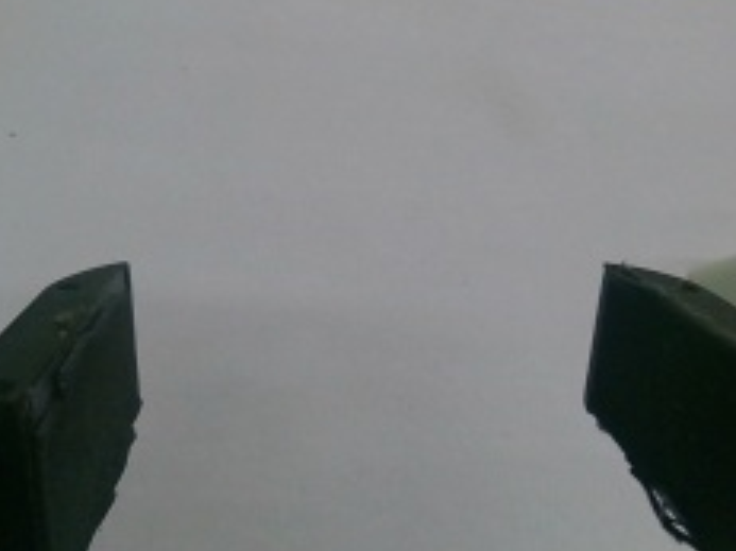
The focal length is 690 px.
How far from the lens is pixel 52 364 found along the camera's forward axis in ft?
0.223

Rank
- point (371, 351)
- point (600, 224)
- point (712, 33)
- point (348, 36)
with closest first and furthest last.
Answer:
point (371, 351) → point (600, 224) → point (348, 36) → point (712, 33)

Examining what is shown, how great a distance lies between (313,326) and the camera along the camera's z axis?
17.7cm

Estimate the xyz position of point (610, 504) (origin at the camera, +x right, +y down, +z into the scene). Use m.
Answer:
(0.055, 0.053, 0.164)

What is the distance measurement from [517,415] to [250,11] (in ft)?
0.644

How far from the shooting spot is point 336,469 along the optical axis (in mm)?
152

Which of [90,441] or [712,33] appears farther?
[712,33]

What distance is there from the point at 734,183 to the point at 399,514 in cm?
19.8

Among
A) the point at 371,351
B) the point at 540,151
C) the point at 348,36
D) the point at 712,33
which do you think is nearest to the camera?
the point at 371,351

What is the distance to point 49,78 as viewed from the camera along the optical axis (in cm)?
22.2

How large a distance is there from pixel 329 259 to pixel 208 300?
0.038 m

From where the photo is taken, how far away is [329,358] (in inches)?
6.77

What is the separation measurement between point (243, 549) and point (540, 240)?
135 millimetres

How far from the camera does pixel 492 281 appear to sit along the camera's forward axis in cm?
20.5

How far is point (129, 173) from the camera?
0.654 feet

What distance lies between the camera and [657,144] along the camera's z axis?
280 millimetres

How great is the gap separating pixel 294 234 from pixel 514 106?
0.396 ft

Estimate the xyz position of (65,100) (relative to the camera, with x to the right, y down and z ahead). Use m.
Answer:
(-0.097, -0.056, 0.215)

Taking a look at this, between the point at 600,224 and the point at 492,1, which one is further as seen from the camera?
the point at 492,1

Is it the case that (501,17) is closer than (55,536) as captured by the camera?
No

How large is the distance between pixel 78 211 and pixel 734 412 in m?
0.162

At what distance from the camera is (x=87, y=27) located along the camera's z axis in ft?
0.810

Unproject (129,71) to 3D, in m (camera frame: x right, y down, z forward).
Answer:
(-0.083, -0.070, 0.234)
